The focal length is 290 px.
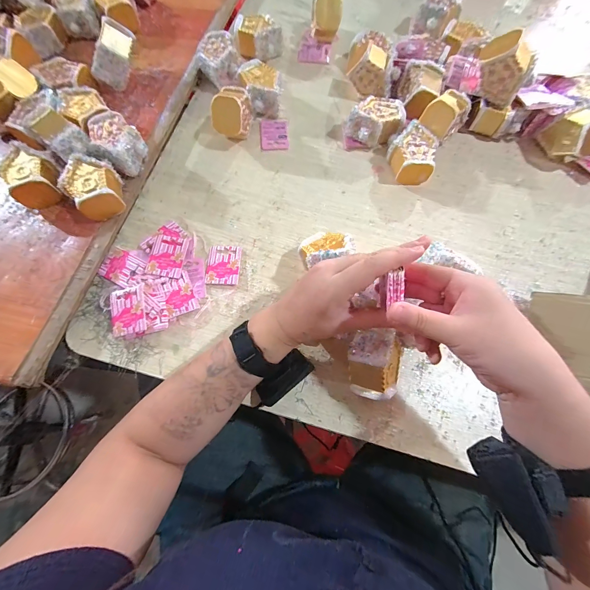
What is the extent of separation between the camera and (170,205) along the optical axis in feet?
1.470

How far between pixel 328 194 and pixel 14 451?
1.183 m

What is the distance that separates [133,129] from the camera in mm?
411

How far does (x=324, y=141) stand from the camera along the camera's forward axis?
0.491m

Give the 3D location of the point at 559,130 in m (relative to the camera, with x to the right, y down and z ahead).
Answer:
(0.409, -0.255, 0.451)

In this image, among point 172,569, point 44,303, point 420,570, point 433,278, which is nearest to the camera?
point 172,569

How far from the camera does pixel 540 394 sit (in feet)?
0.675

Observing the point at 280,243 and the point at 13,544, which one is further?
the point at 280,243

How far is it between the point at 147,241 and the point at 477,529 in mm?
604

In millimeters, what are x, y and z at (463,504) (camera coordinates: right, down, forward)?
(239, 296, 412)

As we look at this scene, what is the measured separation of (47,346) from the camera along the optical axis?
1.157ft

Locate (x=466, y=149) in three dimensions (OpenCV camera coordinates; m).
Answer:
(0.286, -0.242, 0.486)

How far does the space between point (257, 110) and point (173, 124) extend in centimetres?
14.3

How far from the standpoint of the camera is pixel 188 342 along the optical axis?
37.8 centimetres

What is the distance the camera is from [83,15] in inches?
20.33

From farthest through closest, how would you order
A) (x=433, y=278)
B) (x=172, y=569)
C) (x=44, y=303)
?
(x=44, y=303) > (x=433, y=278) > (x=172, y=569)

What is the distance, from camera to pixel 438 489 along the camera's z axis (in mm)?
434

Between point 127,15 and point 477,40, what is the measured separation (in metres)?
0.624

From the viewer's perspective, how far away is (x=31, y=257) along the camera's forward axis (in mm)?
390

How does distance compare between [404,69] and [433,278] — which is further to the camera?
[404,69]

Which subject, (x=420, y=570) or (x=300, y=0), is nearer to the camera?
(x=420, y=570)

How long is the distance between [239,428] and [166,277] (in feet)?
0.861

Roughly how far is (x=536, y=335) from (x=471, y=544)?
361 millimetres
